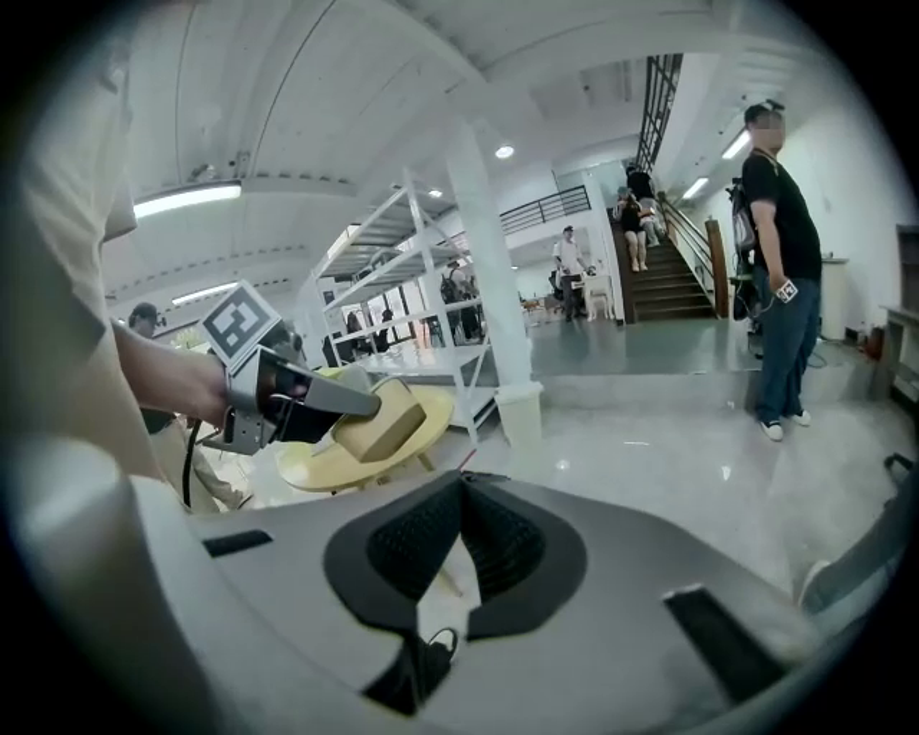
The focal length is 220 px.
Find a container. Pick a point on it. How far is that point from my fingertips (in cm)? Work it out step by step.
Where the fingertips would meet: pixel (447, 461), depth ≈ 10.7 cm
Container: pixel (386, 427), depth ≈ 21.8 cm
Forward = object depth - fingertip depth = 21.8 - 10.7 = 11.1 cm
Right of the fingertips ≈ -7.1 cm
Down from the fingertips ≈ 1.9 cm
Distance = √(forward² + right² + down²) = √(11.1² + (-7.1)² + 1.9²) = 13.3 cm
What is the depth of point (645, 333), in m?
2.032
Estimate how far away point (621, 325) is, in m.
2.635
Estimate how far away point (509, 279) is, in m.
1.588
